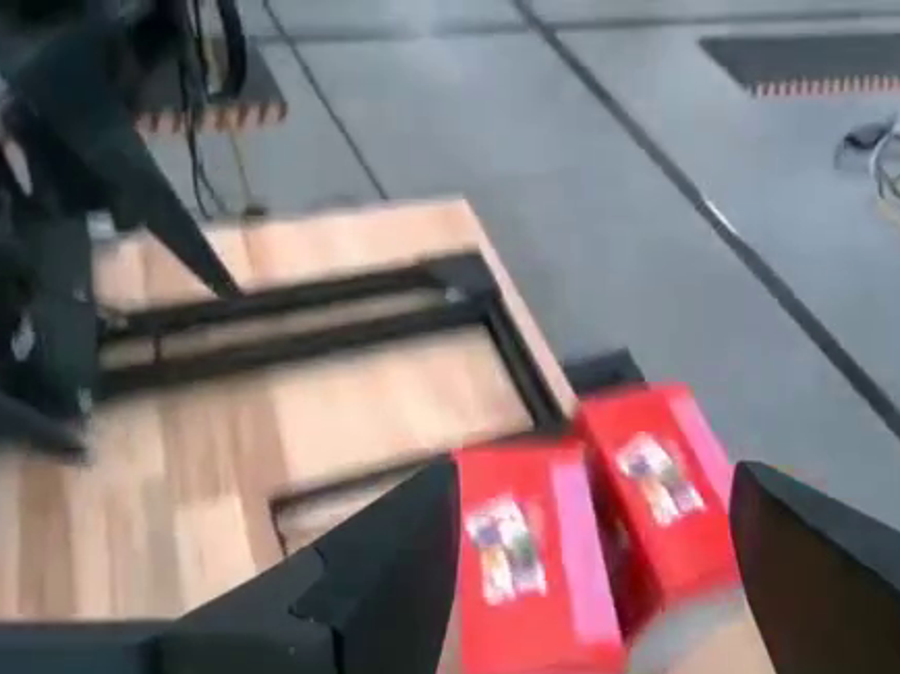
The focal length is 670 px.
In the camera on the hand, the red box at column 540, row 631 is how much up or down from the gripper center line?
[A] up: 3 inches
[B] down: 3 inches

[B] down: 3 inches

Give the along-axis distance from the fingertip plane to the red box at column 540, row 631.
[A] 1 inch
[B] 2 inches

[B] 2 inches

